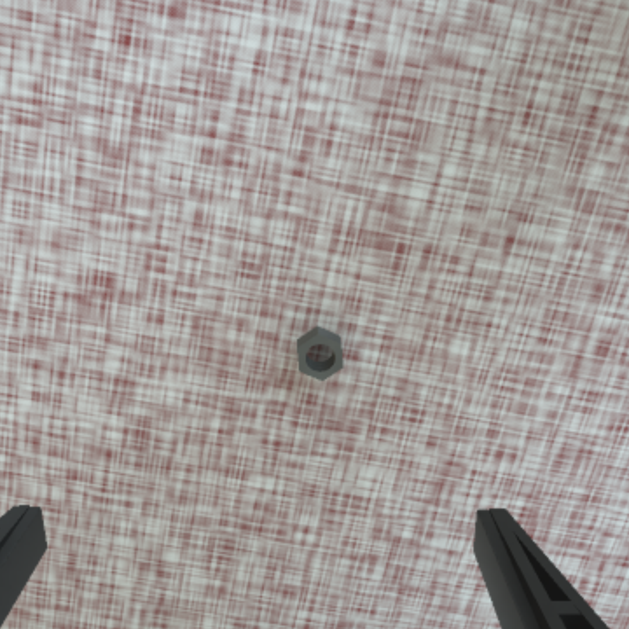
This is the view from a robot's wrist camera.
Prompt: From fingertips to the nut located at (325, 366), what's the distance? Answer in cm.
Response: around 6.3 centimetres

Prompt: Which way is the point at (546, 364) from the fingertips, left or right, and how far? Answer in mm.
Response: right: 81 millimetres

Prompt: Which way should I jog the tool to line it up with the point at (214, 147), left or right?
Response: left

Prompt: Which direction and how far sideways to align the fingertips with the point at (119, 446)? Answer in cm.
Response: left: 4.9 centimetres

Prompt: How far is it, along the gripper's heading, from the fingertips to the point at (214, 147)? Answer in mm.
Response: around 66 millimetres

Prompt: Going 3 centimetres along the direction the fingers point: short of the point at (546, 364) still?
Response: yes

